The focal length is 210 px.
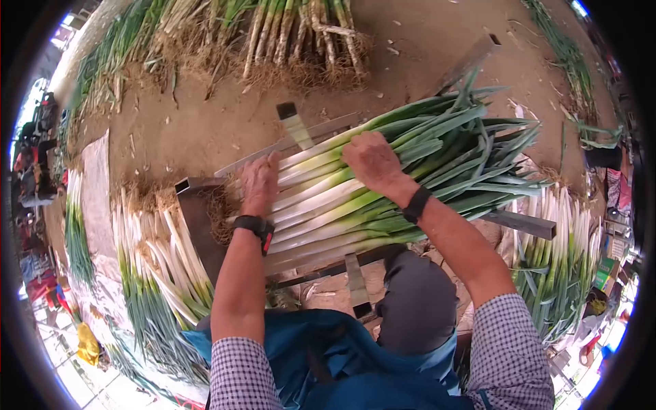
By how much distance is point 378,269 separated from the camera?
0.67 metres

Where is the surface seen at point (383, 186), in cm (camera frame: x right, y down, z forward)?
(9.8, -3.2, 36.2)

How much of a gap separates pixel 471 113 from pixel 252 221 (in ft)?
1.64

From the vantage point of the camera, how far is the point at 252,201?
384 mm

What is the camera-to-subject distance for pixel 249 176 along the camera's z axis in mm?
421

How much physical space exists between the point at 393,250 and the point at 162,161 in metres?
0.95

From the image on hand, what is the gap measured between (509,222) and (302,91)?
705mm

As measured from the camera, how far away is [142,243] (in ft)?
1.98

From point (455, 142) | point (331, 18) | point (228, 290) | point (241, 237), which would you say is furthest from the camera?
point (331, 18)

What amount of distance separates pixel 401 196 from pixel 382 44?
2.186 ft

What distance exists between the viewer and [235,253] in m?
0.31

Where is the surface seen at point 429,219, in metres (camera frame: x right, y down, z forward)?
(0.166, 0.025, 0.311)

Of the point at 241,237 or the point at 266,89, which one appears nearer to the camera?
the point at 241,237

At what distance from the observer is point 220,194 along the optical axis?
44.5 centimetres

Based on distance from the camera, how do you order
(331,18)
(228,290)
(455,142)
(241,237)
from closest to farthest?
1. (228,290)
2. (241,237)
3. (455,142)
4. (331,18)

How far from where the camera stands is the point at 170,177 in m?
0.70

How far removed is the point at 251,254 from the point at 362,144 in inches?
10.82

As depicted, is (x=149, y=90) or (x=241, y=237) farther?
(x=149, y=90)

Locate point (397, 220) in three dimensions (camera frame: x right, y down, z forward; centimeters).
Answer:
(14.4, 3.4, 41.3)

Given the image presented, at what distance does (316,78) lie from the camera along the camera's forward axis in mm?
620

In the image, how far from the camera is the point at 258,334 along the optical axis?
0.24m

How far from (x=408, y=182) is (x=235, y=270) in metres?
0.32

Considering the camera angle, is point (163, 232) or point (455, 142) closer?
point (455, 142)
